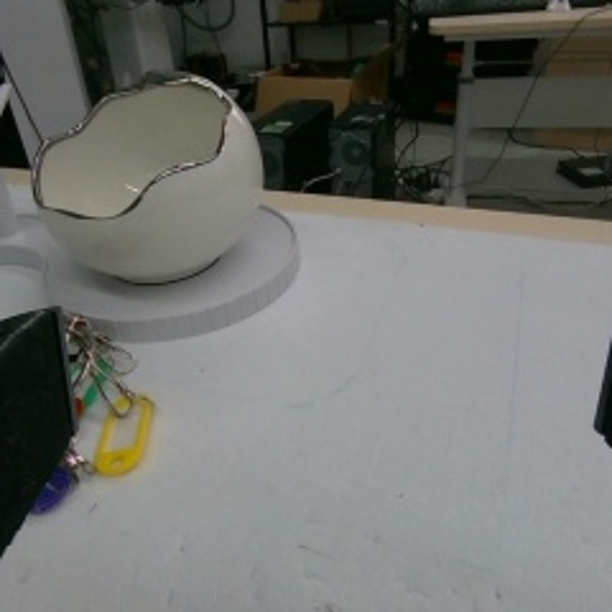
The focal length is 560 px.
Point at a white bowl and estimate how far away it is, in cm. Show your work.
Pixel: (187, 192)
Endpoints: (68, 248), (243, 117)
Size in pixels = √((243 - 68)² + (248 - 117)²) = 219 px
Physical size ≈ 12.0 cm
Depth = focal length · physical size / size in pixels = 560 · 12.0 / 219 = 30.7 cm
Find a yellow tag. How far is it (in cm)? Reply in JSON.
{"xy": [116, 460], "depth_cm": 23.5}
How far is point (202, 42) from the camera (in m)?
2.95
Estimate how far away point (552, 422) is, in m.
0.24
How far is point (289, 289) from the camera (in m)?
0.34
